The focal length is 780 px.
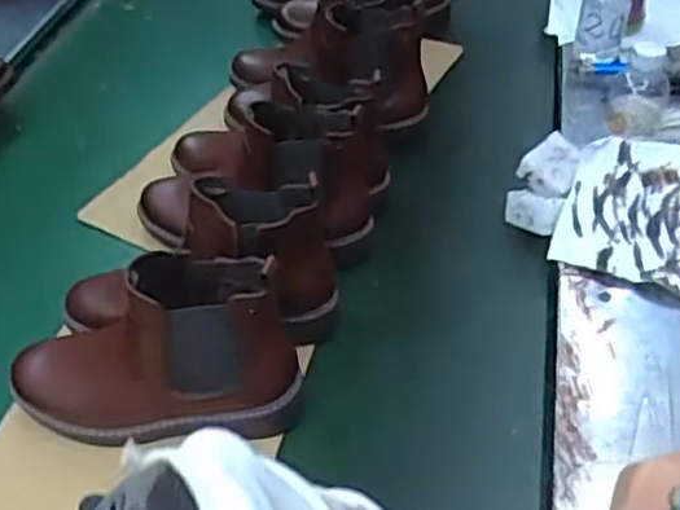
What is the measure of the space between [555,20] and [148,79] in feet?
2.348

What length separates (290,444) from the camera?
2.433ft

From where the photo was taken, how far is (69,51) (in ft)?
4.072

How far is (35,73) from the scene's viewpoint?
115.8cm

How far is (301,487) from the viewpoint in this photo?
22.0 cm

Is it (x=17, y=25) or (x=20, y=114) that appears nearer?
(x=20, y=114)

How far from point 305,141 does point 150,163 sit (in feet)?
0.832

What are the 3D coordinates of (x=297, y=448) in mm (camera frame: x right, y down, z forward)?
(-40, 183, 741)

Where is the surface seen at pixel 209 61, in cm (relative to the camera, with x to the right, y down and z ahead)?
(-24.9, -36.8, 148.8)

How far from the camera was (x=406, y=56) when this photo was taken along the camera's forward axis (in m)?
0.914

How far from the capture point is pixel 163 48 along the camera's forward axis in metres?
1.396

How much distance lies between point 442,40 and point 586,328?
22.15 inches

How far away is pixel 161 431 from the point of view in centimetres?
65.7

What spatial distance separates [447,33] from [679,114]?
1.258 ft

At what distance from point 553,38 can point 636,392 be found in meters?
0.596

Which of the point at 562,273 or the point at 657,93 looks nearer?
the point at 562,273

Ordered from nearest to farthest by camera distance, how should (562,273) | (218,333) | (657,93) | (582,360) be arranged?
1. (218,333)
2. (582,360)
3. (562,273)
4. (657,93)

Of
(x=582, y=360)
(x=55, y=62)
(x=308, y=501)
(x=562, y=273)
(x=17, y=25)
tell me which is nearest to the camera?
(x=308, y=501)

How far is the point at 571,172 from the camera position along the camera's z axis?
804 mm

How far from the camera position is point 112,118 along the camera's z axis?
133.3 centimetres

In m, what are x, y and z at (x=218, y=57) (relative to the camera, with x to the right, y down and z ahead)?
(-0.234, -0.379, 1.502)

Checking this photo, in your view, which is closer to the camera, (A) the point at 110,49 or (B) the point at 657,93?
(B) the point at 657,93

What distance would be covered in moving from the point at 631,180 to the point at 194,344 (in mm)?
455
